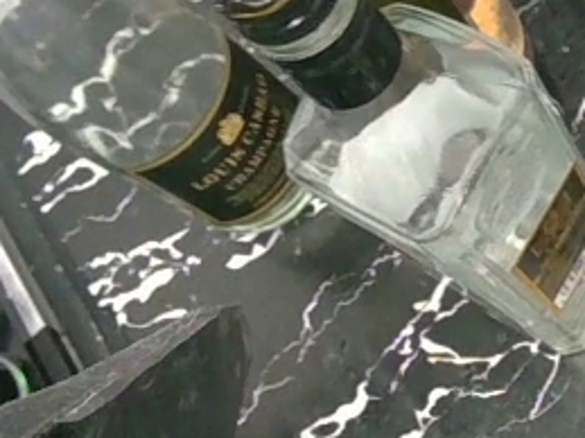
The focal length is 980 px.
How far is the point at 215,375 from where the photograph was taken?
0.481 ft

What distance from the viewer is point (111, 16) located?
0.404m

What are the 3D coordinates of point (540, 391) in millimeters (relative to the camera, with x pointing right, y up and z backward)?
(113, -79, -436)

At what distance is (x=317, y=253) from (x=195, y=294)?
2.84 inches

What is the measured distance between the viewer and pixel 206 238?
21.78 inches

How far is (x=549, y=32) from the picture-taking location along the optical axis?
1.611ft

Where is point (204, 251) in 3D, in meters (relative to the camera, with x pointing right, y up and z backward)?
(-0.044, -0.017, -0.551)

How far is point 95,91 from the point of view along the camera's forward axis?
414 mm

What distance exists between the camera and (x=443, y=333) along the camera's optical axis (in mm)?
469

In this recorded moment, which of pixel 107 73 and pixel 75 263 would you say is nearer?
pixel 107 73

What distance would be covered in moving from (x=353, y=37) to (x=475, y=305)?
25.5 centimetres

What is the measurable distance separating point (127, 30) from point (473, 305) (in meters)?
0.197

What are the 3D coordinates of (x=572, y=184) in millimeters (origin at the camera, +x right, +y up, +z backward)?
(96, 12, -327)

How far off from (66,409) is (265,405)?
0.399 m

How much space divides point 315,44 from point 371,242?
0.280 m

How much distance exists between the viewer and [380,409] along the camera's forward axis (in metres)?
0.472

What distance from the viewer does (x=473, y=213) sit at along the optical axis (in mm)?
283

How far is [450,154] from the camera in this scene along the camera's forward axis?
26.8cm
